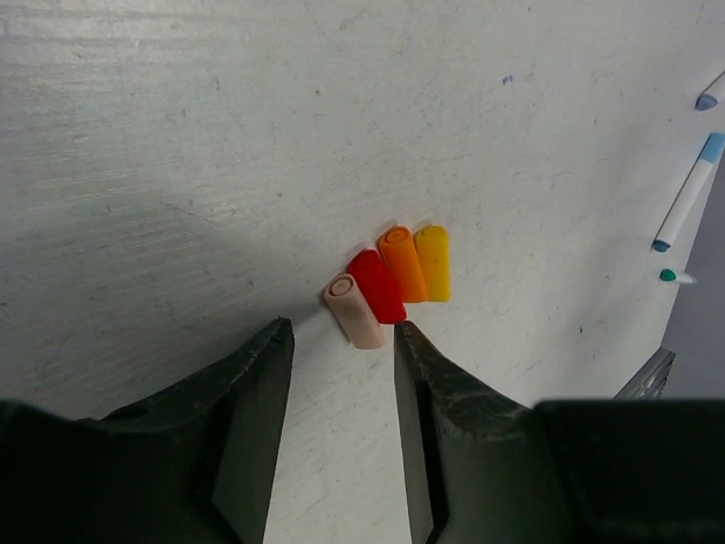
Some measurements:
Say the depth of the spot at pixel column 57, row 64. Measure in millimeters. Around 90 millimeters.
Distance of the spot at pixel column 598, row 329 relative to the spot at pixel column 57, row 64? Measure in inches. Around 15.8 inches.
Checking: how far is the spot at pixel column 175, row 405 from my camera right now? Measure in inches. Around 3.1 inches.
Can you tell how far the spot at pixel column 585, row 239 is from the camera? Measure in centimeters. Around 30.0 centimeters.
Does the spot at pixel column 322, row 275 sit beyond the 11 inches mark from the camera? No.
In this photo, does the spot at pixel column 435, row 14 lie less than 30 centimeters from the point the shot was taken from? Yes.
